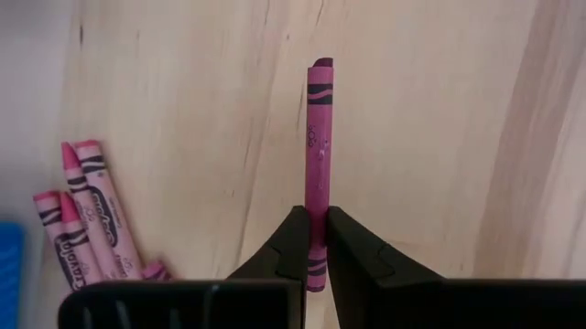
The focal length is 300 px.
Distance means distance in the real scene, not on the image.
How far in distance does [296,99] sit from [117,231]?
0.100 m

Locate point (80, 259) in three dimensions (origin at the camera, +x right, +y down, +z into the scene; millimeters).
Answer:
(-95, 42, 131)

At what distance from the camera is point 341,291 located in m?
0.084

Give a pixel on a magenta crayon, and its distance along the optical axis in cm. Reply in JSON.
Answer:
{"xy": [319, 156], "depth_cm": 9.6}

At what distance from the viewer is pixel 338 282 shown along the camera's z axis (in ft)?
0.285

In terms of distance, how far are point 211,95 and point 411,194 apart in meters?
0.104

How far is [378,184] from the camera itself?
5.52 inches

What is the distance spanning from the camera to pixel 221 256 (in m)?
0.142

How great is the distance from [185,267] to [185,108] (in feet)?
0.247

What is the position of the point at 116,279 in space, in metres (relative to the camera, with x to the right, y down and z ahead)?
(-0.082, 0.053, 0.137)

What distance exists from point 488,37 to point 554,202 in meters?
0.086

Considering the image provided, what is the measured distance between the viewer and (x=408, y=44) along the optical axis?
13.4 cm

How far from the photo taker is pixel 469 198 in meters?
0.142

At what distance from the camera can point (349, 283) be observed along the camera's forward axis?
7.7 centimetres

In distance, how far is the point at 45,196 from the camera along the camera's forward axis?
130 millimetres
